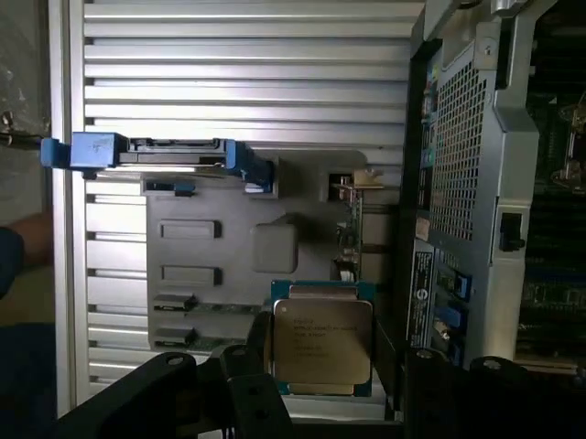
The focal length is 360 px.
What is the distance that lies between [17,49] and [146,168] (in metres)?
1.235

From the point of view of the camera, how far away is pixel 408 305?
0.338 m

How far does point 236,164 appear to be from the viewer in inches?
7.64

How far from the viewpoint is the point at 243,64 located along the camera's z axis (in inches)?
13.83

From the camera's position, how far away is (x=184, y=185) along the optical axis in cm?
35.4

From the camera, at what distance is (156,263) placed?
0.367 m

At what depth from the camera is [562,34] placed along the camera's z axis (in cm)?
30.5

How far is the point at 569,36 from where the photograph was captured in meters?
0.305

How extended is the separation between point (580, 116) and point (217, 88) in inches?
13.01

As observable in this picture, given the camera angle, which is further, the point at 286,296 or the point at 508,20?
the point at 508,20

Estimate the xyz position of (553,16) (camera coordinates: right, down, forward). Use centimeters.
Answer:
(20.9, -16.6, 28.6)

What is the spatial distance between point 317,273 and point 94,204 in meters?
0.244

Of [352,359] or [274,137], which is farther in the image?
[274,137]

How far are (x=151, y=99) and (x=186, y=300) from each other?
205 mm

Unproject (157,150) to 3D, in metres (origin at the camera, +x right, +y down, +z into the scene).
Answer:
(-0.078, -0.042, 0.208)

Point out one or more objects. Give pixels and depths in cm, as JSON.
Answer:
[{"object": "blue-trimmed bracket", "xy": [155, 153], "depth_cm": 20.8}, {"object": "cpu", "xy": [323, 344], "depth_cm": 13.6}]

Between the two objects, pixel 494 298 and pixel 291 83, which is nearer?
pixel 494 298

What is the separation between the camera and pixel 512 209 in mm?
179
